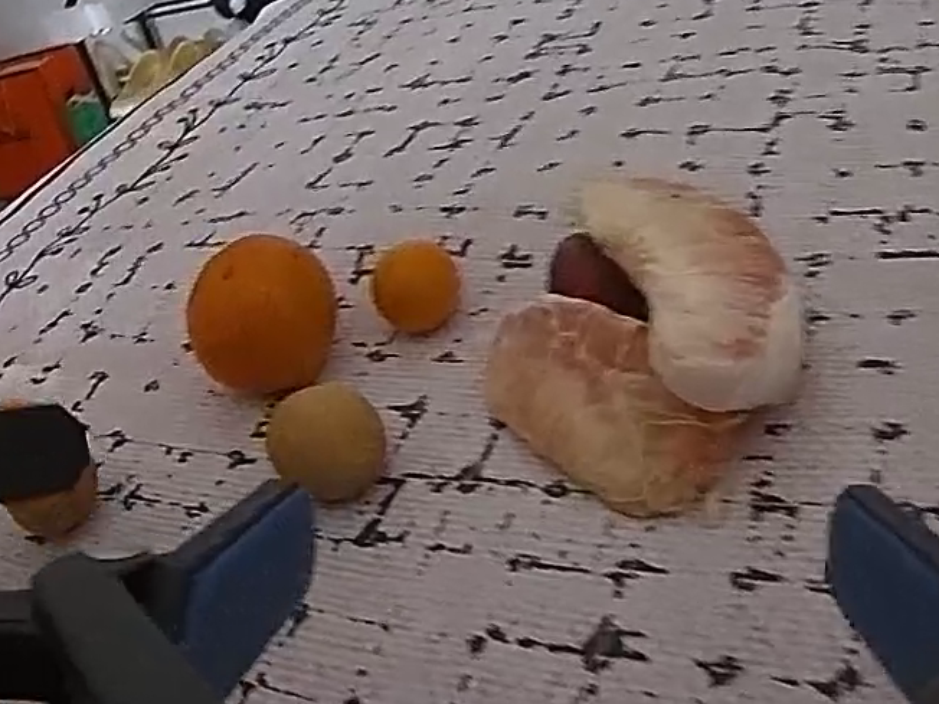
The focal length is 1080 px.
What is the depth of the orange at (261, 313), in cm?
28.4
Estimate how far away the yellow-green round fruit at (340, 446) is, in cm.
24.2
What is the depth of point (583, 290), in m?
0.25
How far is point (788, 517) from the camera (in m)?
0.20
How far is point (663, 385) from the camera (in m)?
0.22
